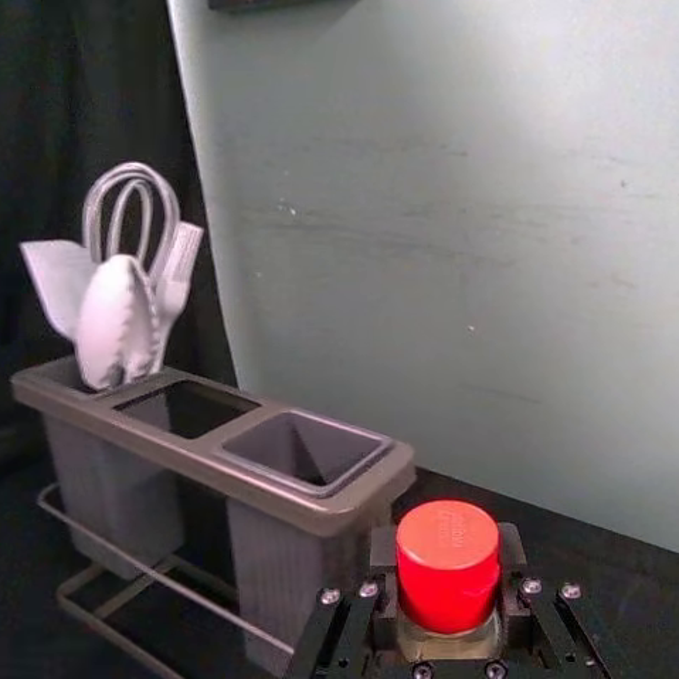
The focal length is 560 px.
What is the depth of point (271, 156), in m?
0.875
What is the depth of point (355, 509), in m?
0.205
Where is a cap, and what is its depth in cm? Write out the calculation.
Location: (447, 562)
Edges: (448, 499), (448, 634)
Span in the image = 634 - 499 = 135 px
True span ≈ 3.2 cm
Distance from the camera = focal length × true span / span in the image = 560 × 3.2 / 135 = 13.3 cm
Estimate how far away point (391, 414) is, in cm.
90.7
